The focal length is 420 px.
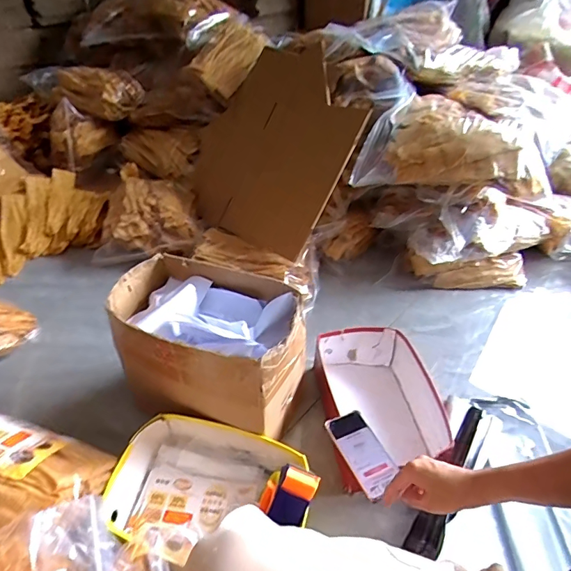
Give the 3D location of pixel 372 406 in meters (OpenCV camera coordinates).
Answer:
(0.209, 0.289, 1.008)

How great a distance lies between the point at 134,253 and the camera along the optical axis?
131.0 cm

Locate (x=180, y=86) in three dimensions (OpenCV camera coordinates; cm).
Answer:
(-42.9, -81.5, 172.7)

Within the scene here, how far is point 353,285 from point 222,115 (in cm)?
86.3

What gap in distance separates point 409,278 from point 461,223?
0.703 ft

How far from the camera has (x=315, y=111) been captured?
1303mm

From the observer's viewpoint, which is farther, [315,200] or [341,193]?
[315,200]

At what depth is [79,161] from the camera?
167.6 centimetres

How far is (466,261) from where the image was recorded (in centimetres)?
120.8

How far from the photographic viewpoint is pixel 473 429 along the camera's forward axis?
873mm

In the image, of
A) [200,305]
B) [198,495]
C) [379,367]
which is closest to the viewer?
[198,495]

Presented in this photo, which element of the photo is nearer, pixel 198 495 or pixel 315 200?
pixel 198 495

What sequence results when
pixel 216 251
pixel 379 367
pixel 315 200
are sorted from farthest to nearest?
pixel 315 200 → pixel 216 251 → pixel 379 367

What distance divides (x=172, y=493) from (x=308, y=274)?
2.155 feet

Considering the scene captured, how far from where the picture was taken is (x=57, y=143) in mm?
1615

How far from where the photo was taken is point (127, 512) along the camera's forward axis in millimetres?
741

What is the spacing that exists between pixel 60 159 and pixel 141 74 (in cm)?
58.8

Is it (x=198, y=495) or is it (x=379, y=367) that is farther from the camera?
(x=379, y=367)

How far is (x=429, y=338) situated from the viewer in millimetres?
1100

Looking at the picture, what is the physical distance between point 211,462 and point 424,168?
874 millimetres

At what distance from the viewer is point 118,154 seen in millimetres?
1768

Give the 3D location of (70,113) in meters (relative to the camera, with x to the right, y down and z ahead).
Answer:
(-0.796, -0.638, 1.562)

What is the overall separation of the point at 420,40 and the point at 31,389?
146.8 centimetres
